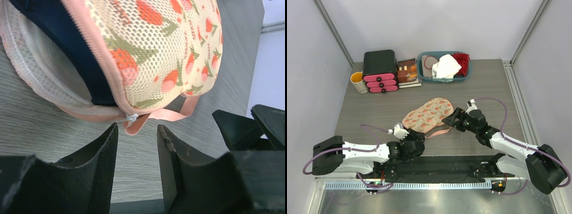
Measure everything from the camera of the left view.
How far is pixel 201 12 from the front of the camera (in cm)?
21.4

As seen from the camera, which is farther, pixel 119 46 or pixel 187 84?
pixel 187 84

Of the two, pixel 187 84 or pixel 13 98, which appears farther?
pixel 187 84

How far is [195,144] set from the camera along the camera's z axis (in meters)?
0.357

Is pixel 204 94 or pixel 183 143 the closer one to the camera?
pixel 183 143

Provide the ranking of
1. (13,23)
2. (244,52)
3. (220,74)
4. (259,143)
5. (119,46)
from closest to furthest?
(119,46)
(13,23)
(259,143)
(220,74)
(244,52)

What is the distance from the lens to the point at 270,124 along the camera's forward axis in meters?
0.183

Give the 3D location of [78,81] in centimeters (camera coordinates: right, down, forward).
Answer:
(-6.1, -2.5, 16.5)

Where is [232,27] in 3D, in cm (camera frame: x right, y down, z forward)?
(23.5, -20.9, 45.3)

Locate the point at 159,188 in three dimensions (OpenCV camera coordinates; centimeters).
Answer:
(2.6, 12.9, 28.1)

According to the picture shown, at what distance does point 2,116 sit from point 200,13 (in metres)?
0.229

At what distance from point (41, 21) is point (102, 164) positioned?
8.6 cm

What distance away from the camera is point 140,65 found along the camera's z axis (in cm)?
10.0

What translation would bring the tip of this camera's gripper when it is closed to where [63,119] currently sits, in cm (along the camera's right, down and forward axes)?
(-7.2, -0.7, 1.5)

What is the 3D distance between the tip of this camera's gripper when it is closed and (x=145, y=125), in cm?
9.7

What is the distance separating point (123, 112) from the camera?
0.455ft

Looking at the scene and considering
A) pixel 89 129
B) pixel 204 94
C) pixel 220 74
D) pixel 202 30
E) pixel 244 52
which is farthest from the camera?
pixel 244 52

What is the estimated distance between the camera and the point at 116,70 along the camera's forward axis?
0.086m

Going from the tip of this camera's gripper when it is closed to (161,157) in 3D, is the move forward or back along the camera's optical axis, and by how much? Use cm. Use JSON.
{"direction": "back", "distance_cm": 2.4}

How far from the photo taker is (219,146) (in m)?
0.451

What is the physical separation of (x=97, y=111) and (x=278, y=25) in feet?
2.981

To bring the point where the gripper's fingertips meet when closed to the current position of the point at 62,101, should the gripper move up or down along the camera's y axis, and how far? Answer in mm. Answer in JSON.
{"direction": "up", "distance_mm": 24}

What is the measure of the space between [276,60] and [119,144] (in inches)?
30.82

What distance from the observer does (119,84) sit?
9.3cm

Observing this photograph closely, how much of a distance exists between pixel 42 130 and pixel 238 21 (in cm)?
54.9

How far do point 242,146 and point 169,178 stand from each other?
0.227 m

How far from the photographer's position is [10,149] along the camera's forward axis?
136 millimetres
